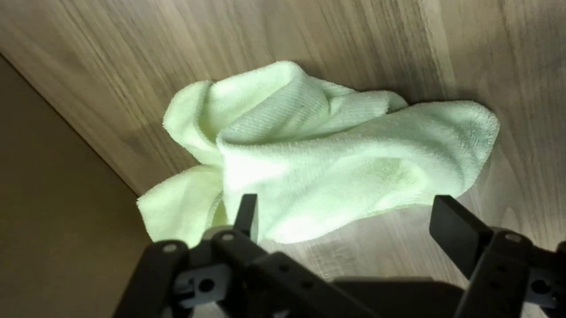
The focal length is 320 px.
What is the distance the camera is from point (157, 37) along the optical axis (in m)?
0.240

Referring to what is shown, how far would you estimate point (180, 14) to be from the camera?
23.1 centimetres

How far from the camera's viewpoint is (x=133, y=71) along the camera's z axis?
0.254 meters

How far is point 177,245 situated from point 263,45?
17.3 centimetres

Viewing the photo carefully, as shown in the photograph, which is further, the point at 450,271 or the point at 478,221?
the point at 450,271

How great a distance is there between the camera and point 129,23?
23.6 centimetres

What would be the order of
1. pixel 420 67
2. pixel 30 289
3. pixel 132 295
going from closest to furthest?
pixel 132 295, pixel 30 289, pixel 420 67

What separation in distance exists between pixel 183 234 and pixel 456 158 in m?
0.205

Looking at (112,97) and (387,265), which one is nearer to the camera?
(112,97)

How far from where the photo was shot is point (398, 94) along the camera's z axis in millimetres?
250

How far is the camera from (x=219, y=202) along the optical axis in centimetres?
23.7

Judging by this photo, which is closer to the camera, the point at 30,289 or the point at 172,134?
the point at 30,289

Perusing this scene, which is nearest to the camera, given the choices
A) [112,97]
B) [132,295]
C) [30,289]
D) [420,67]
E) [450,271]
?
[132,295]

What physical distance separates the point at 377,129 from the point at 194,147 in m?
0.139

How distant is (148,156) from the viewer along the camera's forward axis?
0.291 m

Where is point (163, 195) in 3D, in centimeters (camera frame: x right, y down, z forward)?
(-9.4, 2.7, 25.3)

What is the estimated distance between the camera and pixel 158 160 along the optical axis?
29.3 cm

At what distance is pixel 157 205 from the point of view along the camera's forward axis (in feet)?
0.835

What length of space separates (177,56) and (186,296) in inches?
7.50

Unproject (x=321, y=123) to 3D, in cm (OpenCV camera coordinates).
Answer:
(2.6, -2.7, 23.1)

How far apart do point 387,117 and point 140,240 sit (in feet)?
0.775

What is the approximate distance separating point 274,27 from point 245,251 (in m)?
0.177

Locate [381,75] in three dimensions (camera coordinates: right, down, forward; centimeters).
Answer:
(7.3, -6.4, 24.4)
